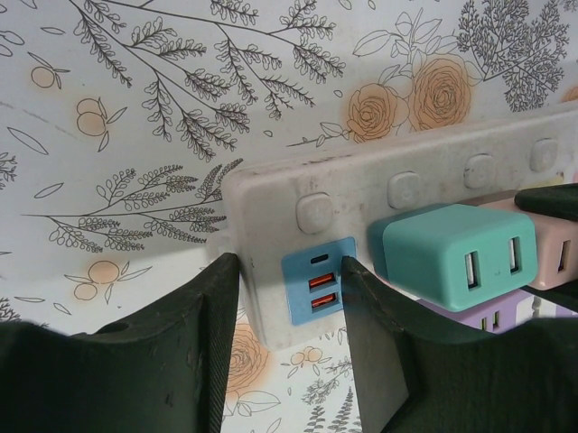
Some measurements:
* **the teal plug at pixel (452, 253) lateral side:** Right
